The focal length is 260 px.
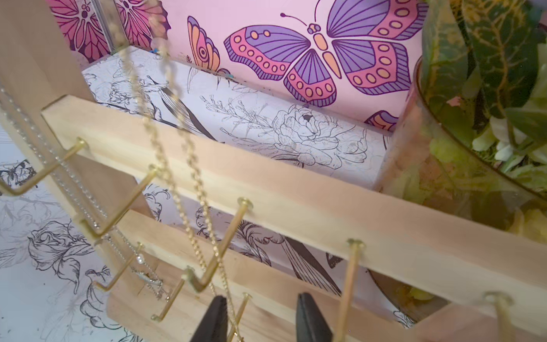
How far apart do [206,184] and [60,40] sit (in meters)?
0.088

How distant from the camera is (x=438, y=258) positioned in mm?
76

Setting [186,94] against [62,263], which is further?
[186,94]

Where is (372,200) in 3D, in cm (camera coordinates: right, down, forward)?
(3.1, 0.8, 8.4)

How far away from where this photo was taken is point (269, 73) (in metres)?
0.452

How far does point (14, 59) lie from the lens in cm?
9.3

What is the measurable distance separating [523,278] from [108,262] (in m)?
0.212

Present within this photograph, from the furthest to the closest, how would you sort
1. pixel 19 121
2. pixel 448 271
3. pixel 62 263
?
pixel 62 263 > pixel 19 121 > pixel 448 271

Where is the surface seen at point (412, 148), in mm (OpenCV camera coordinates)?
(86, -13, 167)

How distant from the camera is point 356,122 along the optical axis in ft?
1.343

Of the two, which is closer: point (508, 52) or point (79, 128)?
point (79, 128)

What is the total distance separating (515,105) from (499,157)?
0.090ft

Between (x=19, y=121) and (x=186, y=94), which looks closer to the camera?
(x=19, y=121)

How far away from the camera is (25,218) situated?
0.903 ft

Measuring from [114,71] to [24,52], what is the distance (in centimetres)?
44.0

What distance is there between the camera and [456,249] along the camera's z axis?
0.076 metres

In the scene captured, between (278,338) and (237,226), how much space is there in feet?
0.521

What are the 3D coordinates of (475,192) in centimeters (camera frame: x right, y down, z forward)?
(9.7, 0.9, 13.0)

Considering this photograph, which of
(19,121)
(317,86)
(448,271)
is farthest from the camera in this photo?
(317,86)

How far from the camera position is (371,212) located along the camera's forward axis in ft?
0.269

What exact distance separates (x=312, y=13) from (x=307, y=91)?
112 mm

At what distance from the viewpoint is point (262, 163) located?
0.092 meters

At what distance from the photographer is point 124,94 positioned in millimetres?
420
